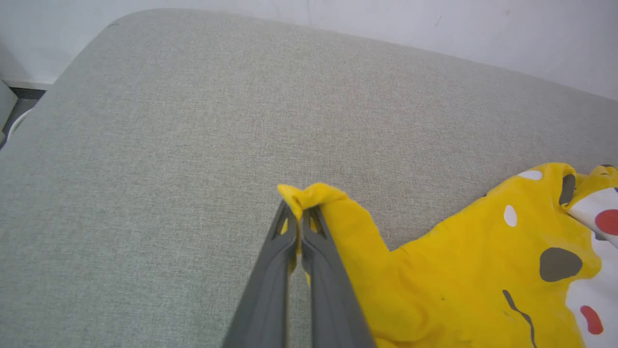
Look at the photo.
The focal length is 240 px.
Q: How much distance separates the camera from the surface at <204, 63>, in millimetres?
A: 269 millimetres
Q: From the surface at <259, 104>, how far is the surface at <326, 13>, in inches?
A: 14.1 inches
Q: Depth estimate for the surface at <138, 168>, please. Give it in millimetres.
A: 190 millimetres
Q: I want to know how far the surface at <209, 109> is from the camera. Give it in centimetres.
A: 22.8 centimetres
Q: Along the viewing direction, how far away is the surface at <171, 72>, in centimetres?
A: 25.6 centimetres
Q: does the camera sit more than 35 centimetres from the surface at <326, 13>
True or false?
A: true
